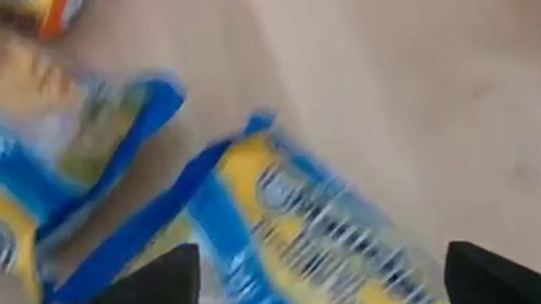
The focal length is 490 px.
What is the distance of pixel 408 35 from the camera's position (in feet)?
0.869

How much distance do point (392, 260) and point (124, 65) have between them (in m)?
0.160

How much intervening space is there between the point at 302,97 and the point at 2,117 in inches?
5.30

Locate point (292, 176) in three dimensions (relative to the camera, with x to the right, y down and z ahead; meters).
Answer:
(0.009, 0.010, 0.208)

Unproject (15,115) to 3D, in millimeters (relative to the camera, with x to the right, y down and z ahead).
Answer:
(-98, -14, 188)

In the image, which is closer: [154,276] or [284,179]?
[154,276]

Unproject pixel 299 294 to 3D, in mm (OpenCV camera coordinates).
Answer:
(12, 56, 189)

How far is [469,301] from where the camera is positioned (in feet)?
0.306

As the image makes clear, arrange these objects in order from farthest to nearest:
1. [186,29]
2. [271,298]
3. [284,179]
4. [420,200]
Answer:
1. [186,29]
2. [420,200]
3. [284,179]
4. [271,298]

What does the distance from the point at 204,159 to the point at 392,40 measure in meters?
0.125

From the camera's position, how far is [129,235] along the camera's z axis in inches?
7.98

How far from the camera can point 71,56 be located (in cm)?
24.8

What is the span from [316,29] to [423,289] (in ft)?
0.466

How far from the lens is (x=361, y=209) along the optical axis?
21.4 cm

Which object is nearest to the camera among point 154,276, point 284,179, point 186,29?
point 154,276

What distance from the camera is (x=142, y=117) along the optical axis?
207 millimetres

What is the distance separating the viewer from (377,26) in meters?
0.265

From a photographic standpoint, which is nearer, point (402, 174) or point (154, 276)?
point (154, 276)

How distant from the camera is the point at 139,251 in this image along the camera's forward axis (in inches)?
7.73

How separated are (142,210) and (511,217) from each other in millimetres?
175

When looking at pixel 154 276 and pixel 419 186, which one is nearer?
pixel 154 276

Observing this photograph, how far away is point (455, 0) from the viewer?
274 mm

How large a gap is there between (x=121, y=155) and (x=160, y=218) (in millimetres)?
30
